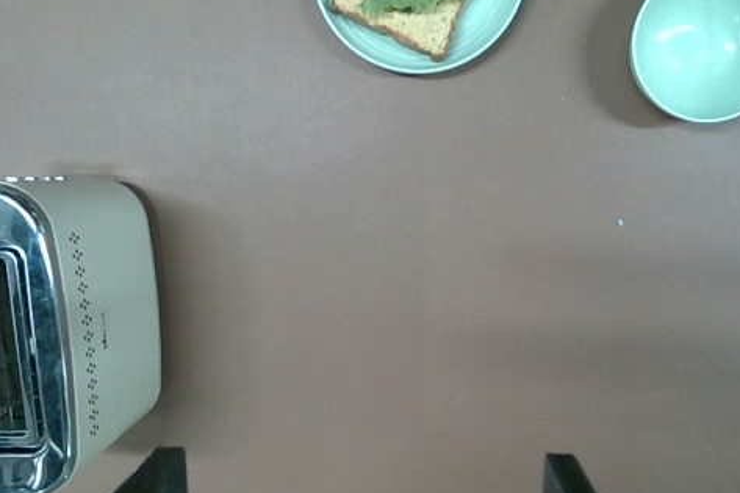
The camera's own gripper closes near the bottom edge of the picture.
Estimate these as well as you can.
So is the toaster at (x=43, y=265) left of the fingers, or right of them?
left
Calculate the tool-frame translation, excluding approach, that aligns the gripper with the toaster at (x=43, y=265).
25.8 cm left; 3.1 cm up
